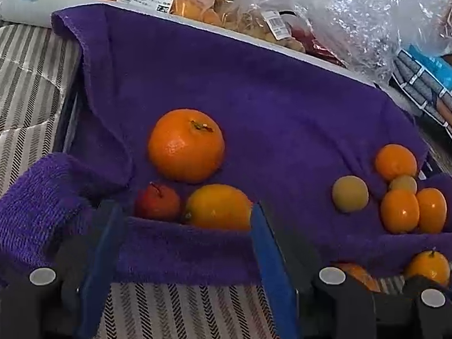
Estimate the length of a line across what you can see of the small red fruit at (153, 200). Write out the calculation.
Physical size ≈ 2.2 cm
Edges: (137, 198), (181, 205)
Apparent size = √((181 − 137)² + (205 − 198)²) = 45 px
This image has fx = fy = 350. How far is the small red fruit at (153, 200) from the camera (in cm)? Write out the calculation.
Distance = focal length × physical size / apparent size = 350 × 2.2 / 45 = 17.1 cm
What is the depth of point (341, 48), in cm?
39.4
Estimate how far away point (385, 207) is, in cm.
22.6
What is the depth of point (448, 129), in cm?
37.7
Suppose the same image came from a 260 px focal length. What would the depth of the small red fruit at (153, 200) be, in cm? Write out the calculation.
Distance = focal length × physical size / apparent size = 260 × 2.2 / 45 = 12.7 cm
